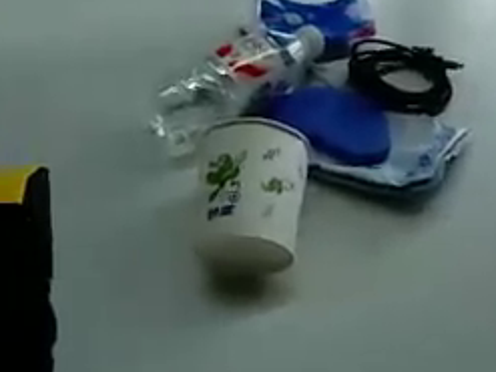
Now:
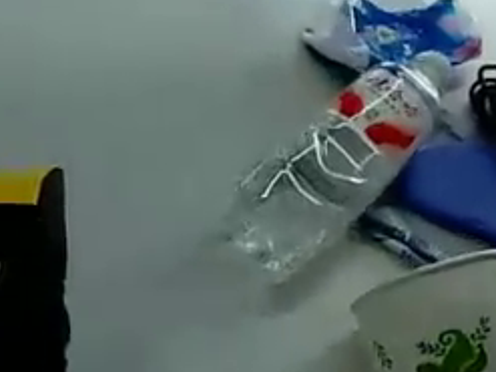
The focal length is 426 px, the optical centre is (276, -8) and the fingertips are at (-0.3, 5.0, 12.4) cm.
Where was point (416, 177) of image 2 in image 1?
[283, 106]
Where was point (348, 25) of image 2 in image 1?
[257, 11]
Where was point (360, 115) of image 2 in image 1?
[227, 56]
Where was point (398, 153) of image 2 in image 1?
[251, 80]
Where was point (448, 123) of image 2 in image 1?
[324, 76]
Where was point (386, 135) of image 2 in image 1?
[245, 70]
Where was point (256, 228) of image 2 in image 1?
[173, 125]
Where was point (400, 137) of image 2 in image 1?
[254, 71]
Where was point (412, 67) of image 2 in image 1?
[294, 36]
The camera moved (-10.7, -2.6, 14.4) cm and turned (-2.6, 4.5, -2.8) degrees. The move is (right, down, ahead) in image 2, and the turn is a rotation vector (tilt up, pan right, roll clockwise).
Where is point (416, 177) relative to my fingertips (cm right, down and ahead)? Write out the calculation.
In image 1: (283, 106)
Lens distortion: too large to triangulate
Estimated depth: about 21.9 cm
Right of the camera: about 8.1 cm
Down from the camera: about 10.7 cm
Offset = (right, down, depth) - fingertips = (8.1, 10.7, 21.9) - (-0.3, 5.0, 12.4) = (8.4, 5.7, 9.5) cm
If I closed now, would that point be between the fingertips? no
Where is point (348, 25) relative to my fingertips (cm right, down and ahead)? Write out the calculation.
In image 1: (257, 11)
Lens distortion: small
Corrected for the turn = (257, 11) rotated by (2.6, -4.5, 2.8) degrees = (223, -10)
Parallax in x = 223 - 348 = -125 px
Pixels from centre = 223 - 276 = -53 px
Depth = (focal length * move right - pixels from centre * move ahead) / parallax = (426 * (-10.7) - (-53) * 14.4) / (-125) = (-4558.2 - (-763.2)) / (-125) = -3795 / (-125) = 30.4 cm
Right of the camera = (x - centre x) * depth / focal length = (348 - 276) * 30.4 / 426 = 5.1 cm
Down from the camera = (y - centre y) * depth / focal length = (25 - (-8)) * 30.4 / 426 = 2.4 cm
Offset = (right, down, depth) - fingertips = (5.1, 2.4, 30.4) - (-0.3, 5.0, 12.4) = (5.4, -2.6, 18.0) cm
If I closed now, would that point be between the fingertips? no
